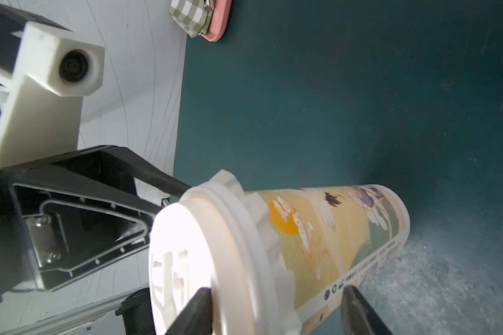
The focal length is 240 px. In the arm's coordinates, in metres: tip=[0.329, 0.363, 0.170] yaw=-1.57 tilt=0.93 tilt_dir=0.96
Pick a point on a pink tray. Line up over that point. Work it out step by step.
Pink tray: pixel (220, 5)
Where the gripper would land: (351, 264)
Gap right in the picture ~ -0.276 m
Gap up in the picture ~ 0.296 m
Picture right, in the arm's axes = (cos(yaw), sin(yaw)) = (cos(-1.57), sin(-1.57)) = (0.001, -1.000)
Picture up, in the arm's axes = (-sin(yaw), cos(yaw)) = (1.000, 0.001)
Move = gap right * picture right + gap up * picture up = -0.276 * (0.001, -1.000) + 0.296 * (1.000, 0.001) = (0.296, 0.276) m
Target = tip + move = (0.329, 0.363) + (0.296, 0.276) = (0.625, 0.639) m
Distance to move = sqrt(0.296**2 + 0.276**2) = 0.405 m
Already lined up (within 0.02 m)? 0.405 >= 0.02, so no
